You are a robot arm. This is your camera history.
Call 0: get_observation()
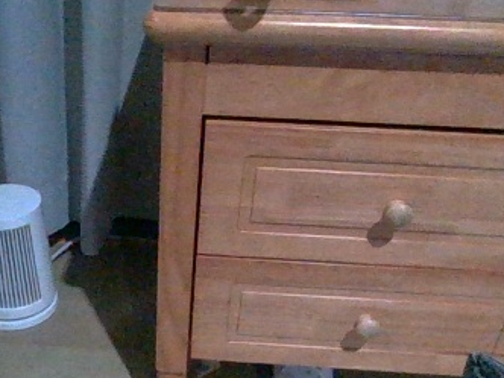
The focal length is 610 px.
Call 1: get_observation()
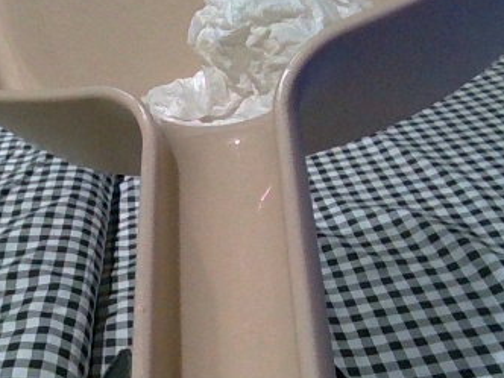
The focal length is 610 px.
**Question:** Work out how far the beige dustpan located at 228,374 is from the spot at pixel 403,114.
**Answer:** I get 3.1 inches.

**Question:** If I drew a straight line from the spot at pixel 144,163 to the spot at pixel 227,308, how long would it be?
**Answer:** About 1.2 inches.

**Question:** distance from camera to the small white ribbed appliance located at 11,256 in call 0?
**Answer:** It's 32.7 inches away.

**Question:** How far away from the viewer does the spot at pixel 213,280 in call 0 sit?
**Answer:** It's 24.7 inches away.

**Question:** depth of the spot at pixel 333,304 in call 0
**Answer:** Maybe 25.2 inches.

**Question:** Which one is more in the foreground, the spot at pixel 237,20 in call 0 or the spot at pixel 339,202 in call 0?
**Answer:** The spot at pixel 237,20 in call 0 is nearer the lens.

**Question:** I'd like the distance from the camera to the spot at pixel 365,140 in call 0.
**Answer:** That's 22.1 inches.

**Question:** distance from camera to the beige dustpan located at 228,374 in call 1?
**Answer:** About 3.7 inches from the camera.

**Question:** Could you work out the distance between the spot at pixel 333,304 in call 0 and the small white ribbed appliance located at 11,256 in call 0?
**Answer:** It comes to 18.5 inches.

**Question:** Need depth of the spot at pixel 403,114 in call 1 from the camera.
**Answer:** Somewhere near 5.7 inches.

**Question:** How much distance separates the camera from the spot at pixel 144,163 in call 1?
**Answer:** Its depth is about 4.4 inches.

